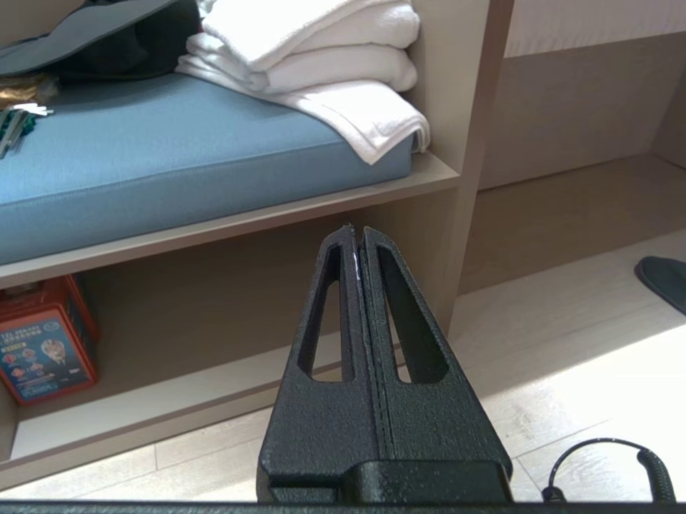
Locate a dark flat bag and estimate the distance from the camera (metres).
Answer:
(72,43), 0.663 metres

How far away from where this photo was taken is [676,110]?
1.59 meters

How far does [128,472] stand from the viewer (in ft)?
2.55

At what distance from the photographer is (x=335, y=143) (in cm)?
64.7

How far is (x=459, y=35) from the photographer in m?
0.65

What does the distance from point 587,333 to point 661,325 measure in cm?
17.2

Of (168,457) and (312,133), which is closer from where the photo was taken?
(312,133)

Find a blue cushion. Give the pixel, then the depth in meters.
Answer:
(129,158), 0.581 meters

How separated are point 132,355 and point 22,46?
0.56 metres

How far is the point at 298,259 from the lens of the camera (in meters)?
1.11

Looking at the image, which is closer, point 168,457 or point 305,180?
point 305,180

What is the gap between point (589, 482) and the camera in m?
0.79

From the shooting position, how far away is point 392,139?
66.1 cm

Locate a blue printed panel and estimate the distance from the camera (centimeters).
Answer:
(35, 340), 72.3 centimeters

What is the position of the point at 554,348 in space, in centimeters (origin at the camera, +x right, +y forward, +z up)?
(44.7, 100.7, -19.4)

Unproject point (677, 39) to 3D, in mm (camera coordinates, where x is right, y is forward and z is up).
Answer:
(993, 1440, 647)

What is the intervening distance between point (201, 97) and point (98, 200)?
0.26 meters

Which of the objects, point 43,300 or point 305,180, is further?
point 43,300

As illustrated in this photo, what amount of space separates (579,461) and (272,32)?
2.790ft

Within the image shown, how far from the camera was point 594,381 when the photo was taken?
3.097 feet
